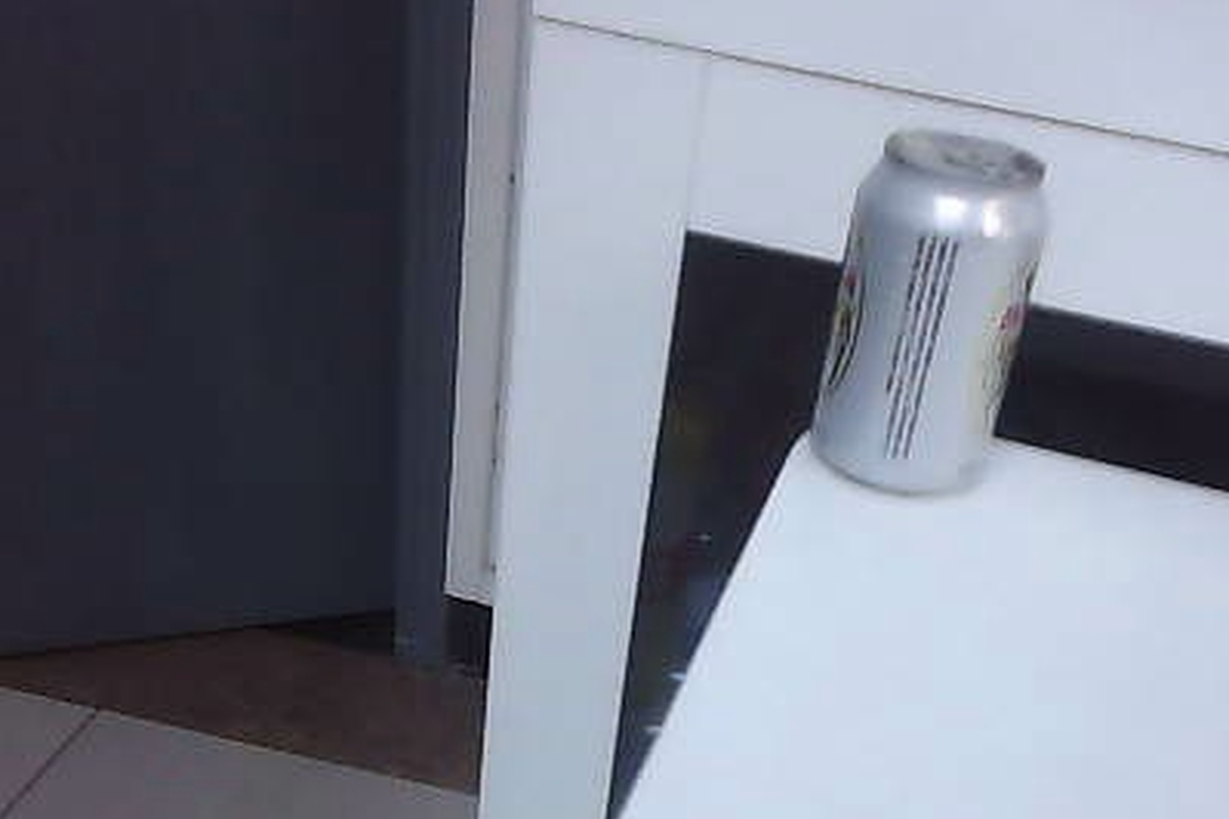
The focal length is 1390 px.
Side to side, the width of the can at column 931, row 312 is about six centimetres.
The physical length of the can at column 931, row 312 comes to roughly twelve centimetres.
The z-distance from the camera to the can at column 931, row 312 is forty-six centimetres.
